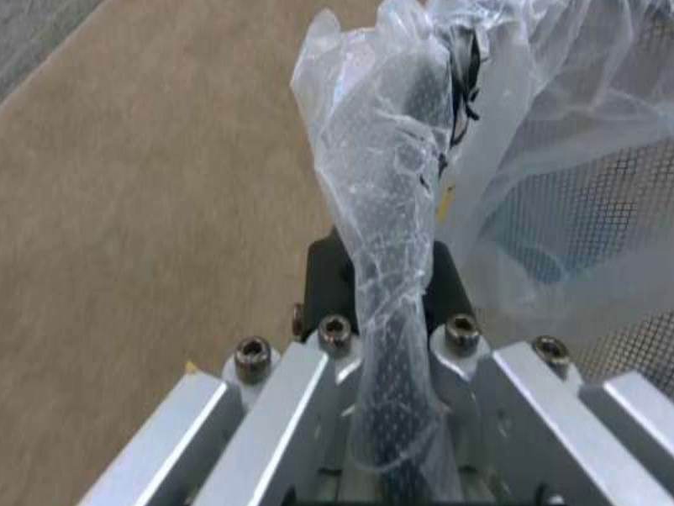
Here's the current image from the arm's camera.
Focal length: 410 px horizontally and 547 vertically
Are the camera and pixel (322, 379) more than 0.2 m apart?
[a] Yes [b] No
b
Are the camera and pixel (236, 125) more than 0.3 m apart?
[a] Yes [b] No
a
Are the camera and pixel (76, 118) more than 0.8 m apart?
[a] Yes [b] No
b
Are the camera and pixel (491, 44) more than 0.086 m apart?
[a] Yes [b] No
a
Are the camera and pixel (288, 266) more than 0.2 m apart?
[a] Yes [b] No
a
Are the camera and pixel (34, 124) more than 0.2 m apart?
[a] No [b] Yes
b
